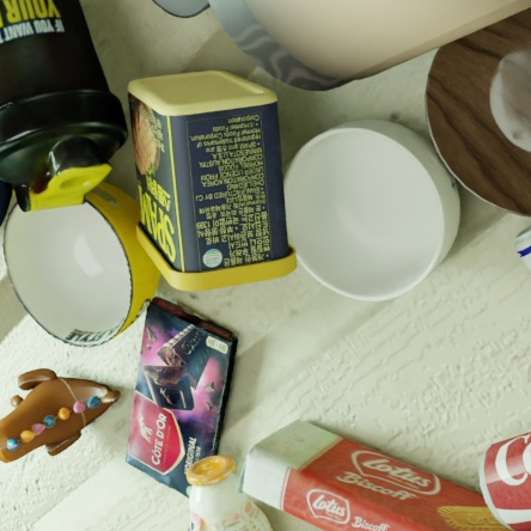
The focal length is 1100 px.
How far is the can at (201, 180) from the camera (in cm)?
66.3
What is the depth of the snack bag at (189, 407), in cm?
80.6
